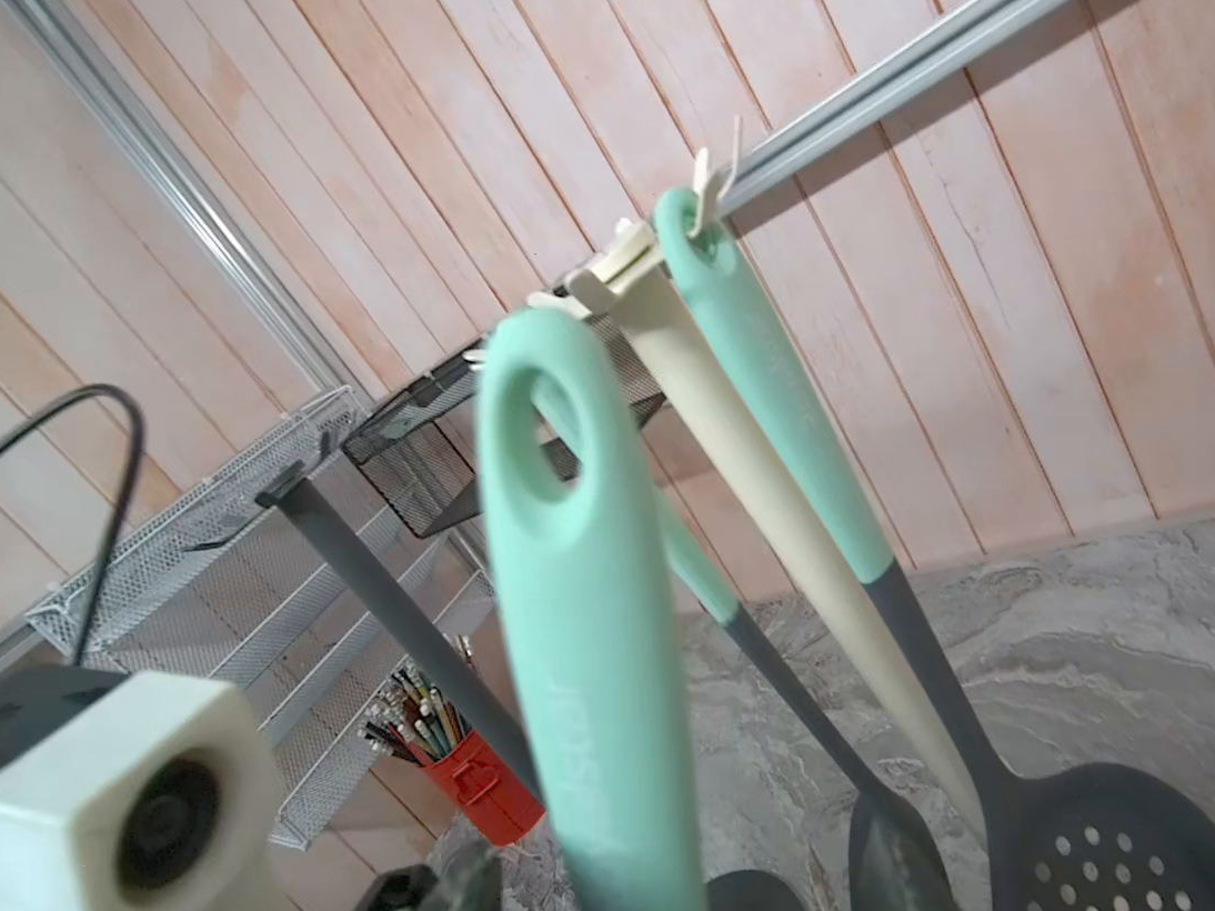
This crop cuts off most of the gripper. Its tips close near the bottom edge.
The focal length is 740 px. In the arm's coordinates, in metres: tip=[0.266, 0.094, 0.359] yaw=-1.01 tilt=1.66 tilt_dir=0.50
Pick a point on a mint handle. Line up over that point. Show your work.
Mint handle: pixel (592, 662)
Where the gripper would land: (696, 881)
Error right in the picture ≈ 0.007 m (as if seen from straight overhead; perspective puts the point's pixel left of the landing spot)
Error up in the picture ≈ 0.002 m
Picture right, in the arm's axes = (cos(yaw), sin(yaw)) = (cos(-1.01), sin(-1.01)) = (0.532, -0.847)
Picture up, in the arm's axes = (-sin(yaw), cos(yaw)) = (0.847, 0.532)
Move = error right × picture right + error up × picture up = 0.007 × (0.532, -0.847) + 0.002 × (0.847, 0.532) = (0.005, -0.005) m
Target = tip + move = (0.266, 0.094) + (0.005, -0.005) = (0.271, 0.089) m
Distance to move = √(0.005² + (-0.005)²) = 0.007 m
Lined up to begin with (within 0.02 m)? 0.007 < 0.02, so yes
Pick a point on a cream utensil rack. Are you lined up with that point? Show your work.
Cream utensil rack: pixel (614, 262)
Where the gripper would land: (696, 881)
Error right in the picture ≈ 0.011 m (as if seen from straight overhead; perspective puts the point's pixel left of the landing spot)
Error up in the picture ≈ 0.141 m
Picture right, in the arm's axes = (cos(yaw), sin(yaw)) = (cos(-1.01), sin(-1.01)) = (0.532, -0.847)
Picture up, in the arm's axes = (-sin(yaw), cos(yaw)) = (0.847, 0.532)
Move = error right × picture right + error up × picture up = 0.011 × (0.532, -0.847) + 0.141 × (0.847, 0.532) = (0.125, 0.066) m
Target = tip + move = (0.266, 0.094) + (0.125, 0.066) = (0.391, 0.160) m
Distance to move = √(0.125² + 0.066²) = 0.141 m
Lined up (within 0.02 m)? 0.141 ≥ 0.02, so no
